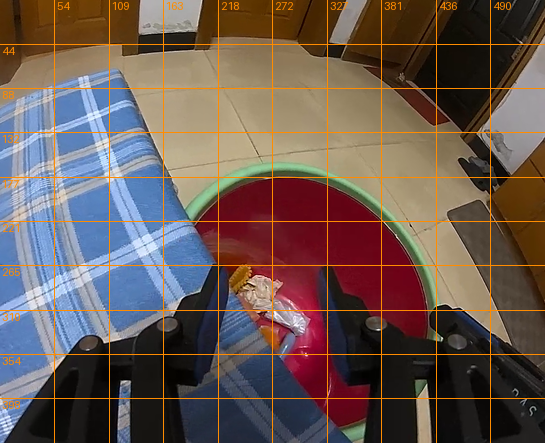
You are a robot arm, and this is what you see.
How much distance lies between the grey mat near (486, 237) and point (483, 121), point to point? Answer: About 1.07 m
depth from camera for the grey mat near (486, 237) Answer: About 1.15 m
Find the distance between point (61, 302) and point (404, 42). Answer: About 2.70 m
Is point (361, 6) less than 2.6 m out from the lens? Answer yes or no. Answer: Yes
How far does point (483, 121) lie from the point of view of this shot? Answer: About 1.57 m
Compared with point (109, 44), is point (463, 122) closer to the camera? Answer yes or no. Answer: No
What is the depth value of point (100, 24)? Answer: About 1.11 m
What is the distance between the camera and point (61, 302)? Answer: About 0.12 m
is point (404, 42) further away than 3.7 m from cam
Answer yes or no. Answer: No
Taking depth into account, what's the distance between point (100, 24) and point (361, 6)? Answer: About 1.80 m
